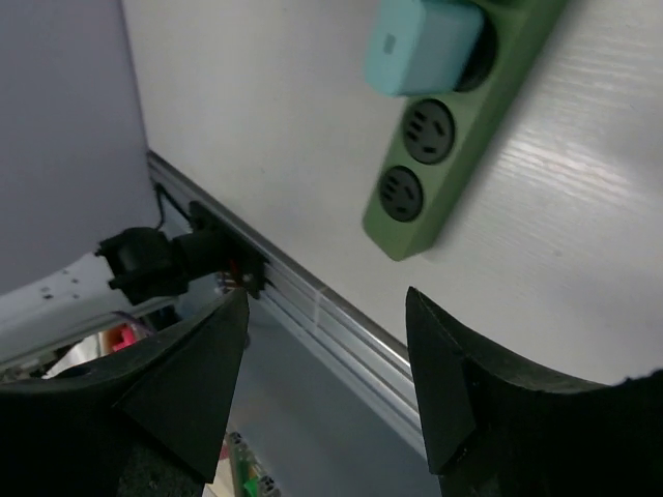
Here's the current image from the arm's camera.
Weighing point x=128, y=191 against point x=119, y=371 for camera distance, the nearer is point x=119, y=371.
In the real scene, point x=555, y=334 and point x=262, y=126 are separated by thirty-two centimetres, point to point.
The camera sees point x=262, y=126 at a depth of forty-two centimetres.
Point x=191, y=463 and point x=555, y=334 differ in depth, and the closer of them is point x=191, y=463.
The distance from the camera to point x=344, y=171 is thirty-four centimetres.
